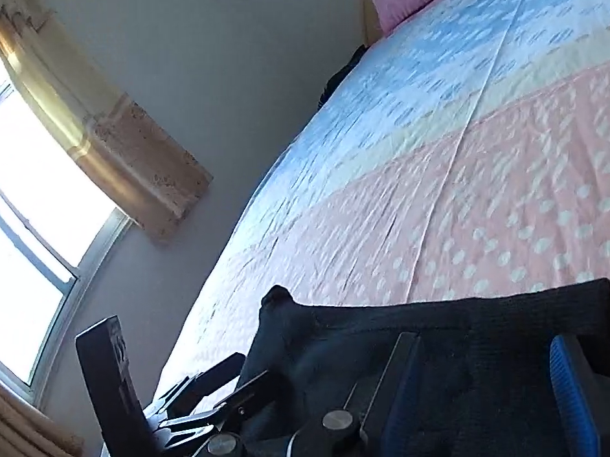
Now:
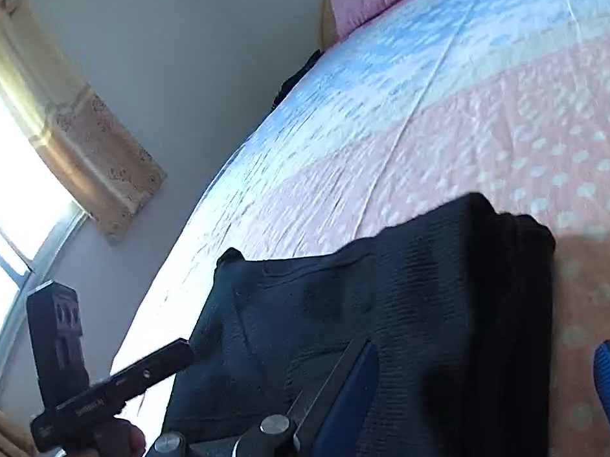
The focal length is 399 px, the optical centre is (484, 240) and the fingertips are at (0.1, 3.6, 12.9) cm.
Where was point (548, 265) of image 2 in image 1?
out of view
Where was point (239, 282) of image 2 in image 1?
[289, 331]
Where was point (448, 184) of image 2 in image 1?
[521, 222]
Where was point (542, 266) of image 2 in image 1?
out of view
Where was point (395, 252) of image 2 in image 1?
[484, 330]
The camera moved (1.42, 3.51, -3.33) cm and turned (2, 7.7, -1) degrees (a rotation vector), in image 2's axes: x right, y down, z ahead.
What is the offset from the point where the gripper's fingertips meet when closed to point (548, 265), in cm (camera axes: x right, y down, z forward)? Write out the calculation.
In image 1: out of view, so can't triangulate
Depth ≈ 15.4 cm
Right of the camera = (x - centre x) * depth / focal length = (548 - 484) * 15.4 / 399 = 2.5 cm
Down from the camera = (y - centre y) * depth / focal length = (265 - 240) * 15.4 / 399 = 1.0 cm
Offset = (right, down, depth) - fingertips = (2.5, 1.0, 15.4) - (0.1, 3.6, 12.9) = (2.4, -2.6, 2.5) cm
Between the fingers? no
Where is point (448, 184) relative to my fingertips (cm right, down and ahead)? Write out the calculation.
In image 1: (521, 222)
Lens distortion: small
Corrected for the turn = (521, 222) rotated by (-2, -7.7, 1) degrees = (467, 236)
Disparity in y = 236 - 184 = 52 px
Pixels from centre = 236 - 240 = -4 px
Depth = (focal length * move down - pixels from centre * move ahead) / disparity = (399 * 3.51 - (-4) * (-3.33)) / 52 = (1400.49 - 13.32) / 52 = 1387.17 / 52 = 26.7 cm
Right of the camera = (x - centre x) * depth / focal length = (448 - 484) * 26.7 / 399 = -2.4 cm
Down from the camera = (y - centre y) * depth / focal length = (184 - 240) * 26.7 / 399 = -3.7 cm
Offset = (right, down, depth) - fingertips = (-2.4, -3.7, 26.7) - (0.1, 3.6, 12.9) = (-2.5, -7.3, 13.8) cm
Between the fingers? no
